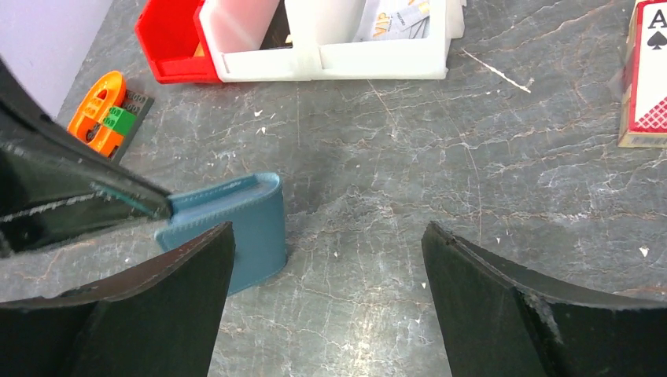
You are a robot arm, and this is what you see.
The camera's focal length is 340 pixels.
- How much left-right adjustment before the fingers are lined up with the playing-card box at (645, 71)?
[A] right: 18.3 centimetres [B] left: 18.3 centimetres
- A
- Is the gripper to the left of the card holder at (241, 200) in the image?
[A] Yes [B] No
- B
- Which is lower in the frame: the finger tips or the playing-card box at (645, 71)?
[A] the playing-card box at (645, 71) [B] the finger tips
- B
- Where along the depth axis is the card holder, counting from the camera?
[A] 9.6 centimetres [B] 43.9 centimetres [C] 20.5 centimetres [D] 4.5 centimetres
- C
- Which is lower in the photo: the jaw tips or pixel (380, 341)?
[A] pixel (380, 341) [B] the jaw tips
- A
